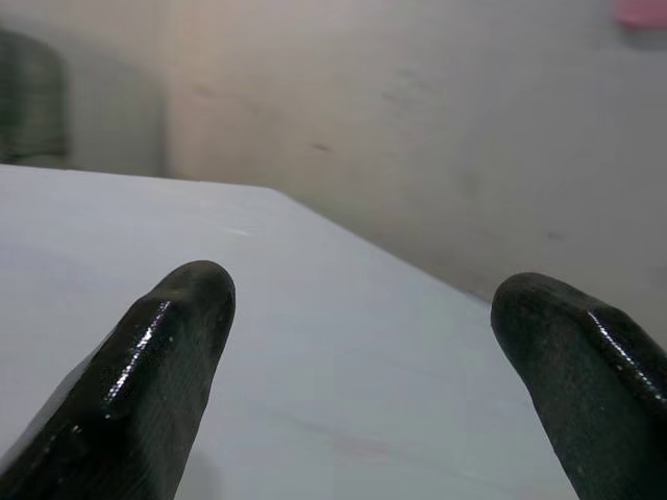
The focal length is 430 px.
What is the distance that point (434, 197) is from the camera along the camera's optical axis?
32.56 inches

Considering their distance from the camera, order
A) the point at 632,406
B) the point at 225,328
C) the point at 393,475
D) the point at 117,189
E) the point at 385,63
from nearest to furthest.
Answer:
the point at 632,406 < the point at 225,328 < the point at 393,475 < the point at 117,189 < the point at 385,63

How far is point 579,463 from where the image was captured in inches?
2.89

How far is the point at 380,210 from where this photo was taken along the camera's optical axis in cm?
89.4

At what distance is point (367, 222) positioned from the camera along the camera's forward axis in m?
0.917

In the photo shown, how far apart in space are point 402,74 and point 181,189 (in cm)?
49.1

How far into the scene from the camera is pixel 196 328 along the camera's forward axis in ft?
0.254

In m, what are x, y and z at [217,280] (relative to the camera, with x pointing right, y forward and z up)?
(-0.027, 0.094, -0.007)

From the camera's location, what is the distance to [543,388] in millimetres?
83

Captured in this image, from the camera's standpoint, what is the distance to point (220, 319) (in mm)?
92

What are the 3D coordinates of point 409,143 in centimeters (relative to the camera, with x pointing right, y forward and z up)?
(14.1, 85.2, 21.6)

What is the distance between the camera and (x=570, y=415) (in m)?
0.075

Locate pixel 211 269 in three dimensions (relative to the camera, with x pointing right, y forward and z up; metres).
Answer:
(-0.029, 0.097, -0.004)

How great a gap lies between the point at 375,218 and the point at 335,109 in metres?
0.285

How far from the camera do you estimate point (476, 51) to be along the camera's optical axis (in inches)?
31.22

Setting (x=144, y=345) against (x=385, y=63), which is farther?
(x=385, y=63)

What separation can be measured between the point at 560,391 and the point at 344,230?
2.332ft

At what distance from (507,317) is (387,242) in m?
0.792

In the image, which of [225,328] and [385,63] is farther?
[385,63]

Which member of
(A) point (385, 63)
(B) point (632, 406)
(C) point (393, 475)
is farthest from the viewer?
(A) point (385, 63)

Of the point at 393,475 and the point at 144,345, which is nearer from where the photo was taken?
the point at 144,345

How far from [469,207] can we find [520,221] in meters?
0.095

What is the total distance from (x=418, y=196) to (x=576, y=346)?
789 millimetres
